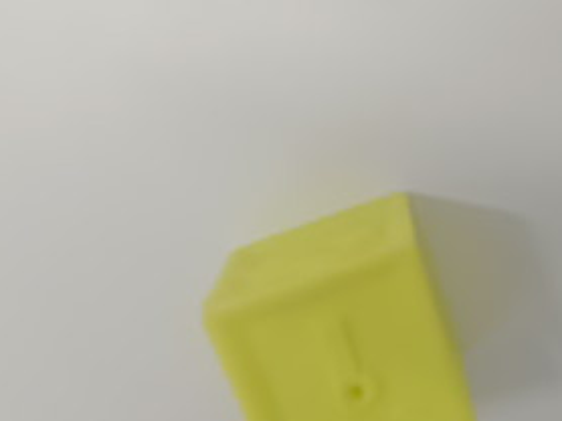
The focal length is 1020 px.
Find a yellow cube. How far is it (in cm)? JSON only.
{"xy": [322, 314], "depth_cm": 24.1}
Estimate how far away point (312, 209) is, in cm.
28.6
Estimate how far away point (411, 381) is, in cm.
24.5
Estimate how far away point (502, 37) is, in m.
0.27
